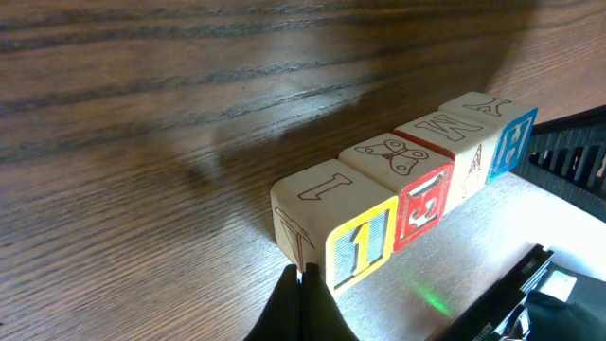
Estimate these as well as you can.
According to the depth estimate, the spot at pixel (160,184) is 8.3 centimeters from the camera.
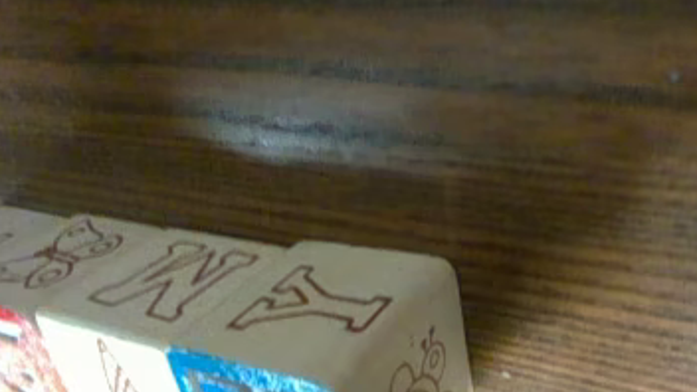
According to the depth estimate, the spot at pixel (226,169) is 11.5 centimeters from the camera.
